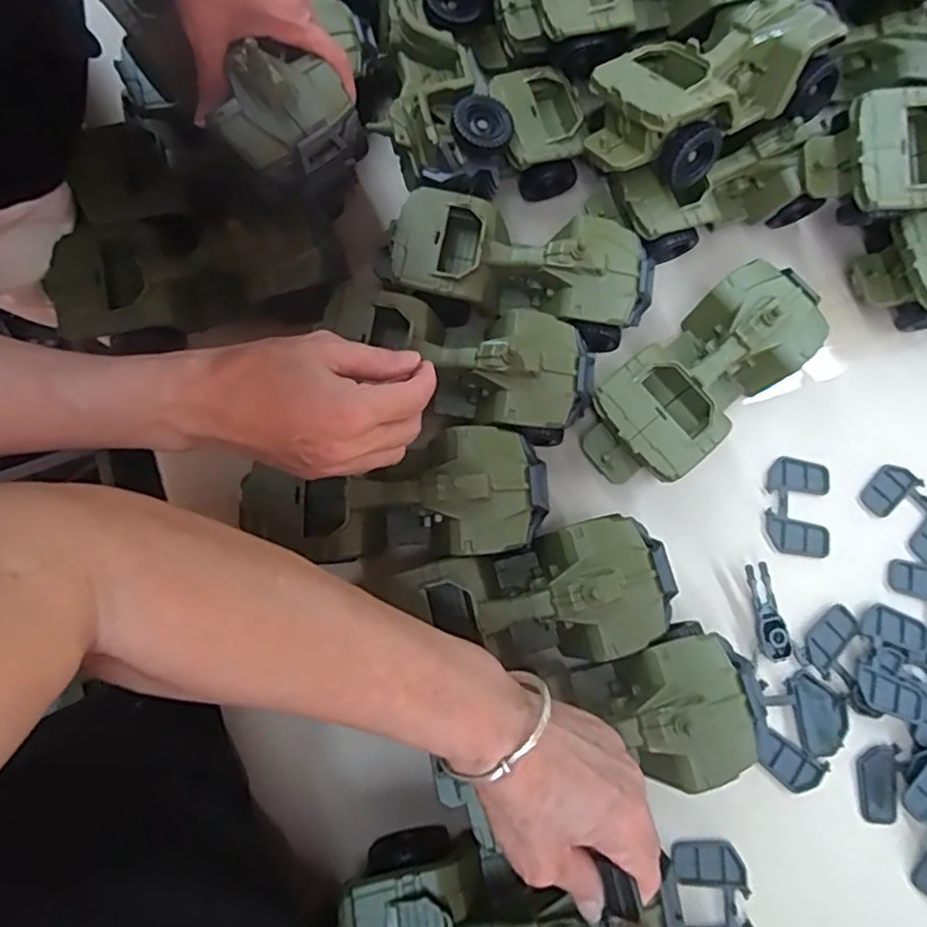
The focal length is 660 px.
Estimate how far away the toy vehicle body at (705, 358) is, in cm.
47.0
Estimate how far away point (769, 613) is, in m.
0.445
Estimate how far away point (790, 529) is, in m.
0.481
